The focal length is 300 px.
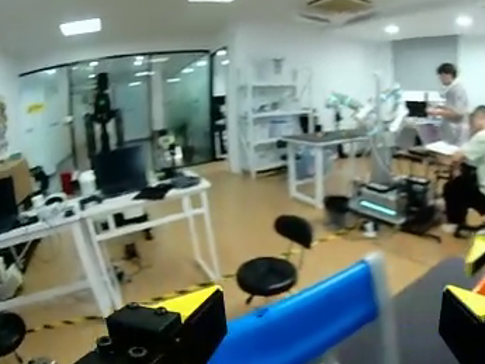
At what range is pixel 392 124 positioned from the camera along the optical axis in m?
2.789

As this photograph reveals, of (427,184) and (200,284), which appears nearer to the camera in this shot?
(200,284)

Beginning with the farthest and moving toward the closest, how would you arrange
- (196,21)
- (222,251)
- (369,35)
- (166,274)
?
(369,35)
(196,21)
(222,251)
(166,274)

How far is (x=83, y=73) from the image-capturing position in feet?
15.659

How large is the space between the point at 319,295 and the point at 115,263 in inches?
101.86

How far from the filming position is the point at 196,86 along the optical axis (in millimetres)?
5671

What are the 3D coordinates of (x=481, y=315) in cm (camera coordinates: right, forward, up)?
(6.4, 5.7, -3.9)

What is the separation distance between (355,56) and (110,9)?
14.989ft

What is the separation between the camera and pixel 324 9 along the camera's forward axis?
380.1 cm

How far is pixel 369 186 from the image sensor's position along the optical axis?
8.735 feet

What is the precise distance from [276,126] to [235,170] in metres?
1.049

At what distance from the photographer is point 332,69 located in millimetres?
5141

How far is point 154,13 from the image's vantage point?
3828 mm

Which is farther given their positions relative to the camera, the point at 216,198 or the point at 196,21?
the point at 196,21

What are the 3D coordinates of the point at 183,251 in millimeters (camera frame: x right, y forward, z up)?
(-546, 2590, -598)

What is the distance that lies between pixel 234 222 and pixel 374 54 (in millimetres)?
4827

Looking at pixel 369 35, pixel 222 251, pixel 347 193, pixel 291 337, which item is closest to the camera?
pixel 291 337

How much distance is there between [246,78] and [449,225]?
3554 mm

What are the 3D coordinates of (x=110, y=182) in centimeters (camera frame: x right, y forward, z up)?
(-91.1, 189.3, -0.1)

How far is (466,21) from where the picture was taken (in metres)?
3.111

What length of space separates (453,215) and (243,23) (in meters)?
4.160

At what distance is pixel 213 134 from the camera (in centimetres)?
593.6

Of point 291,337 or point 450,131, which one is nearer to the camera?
point 291,337
